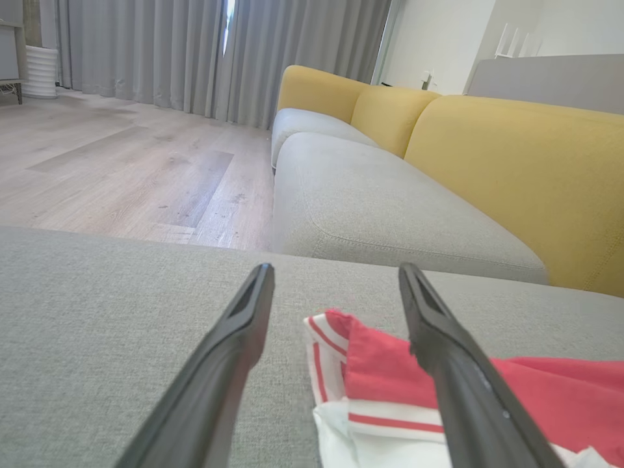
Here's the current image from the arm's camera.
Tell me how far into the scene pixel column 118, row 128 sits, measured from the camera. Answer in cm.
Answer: Close to 221.0 centimeters.
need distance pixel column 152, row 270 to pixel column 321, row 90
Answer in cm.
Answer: Around 260.3 centimeters, point to point.
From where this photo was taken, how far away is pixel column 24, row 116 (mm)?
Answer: Around 1967 millimeters.
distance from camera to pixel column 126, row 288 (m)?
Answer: Looks like 0.256 meters.
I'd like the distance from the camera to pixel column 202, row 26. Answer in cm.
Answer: Roughly 307.5 centimeters from the viewpoint.
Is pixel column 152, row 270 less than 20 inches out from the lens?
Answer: yes
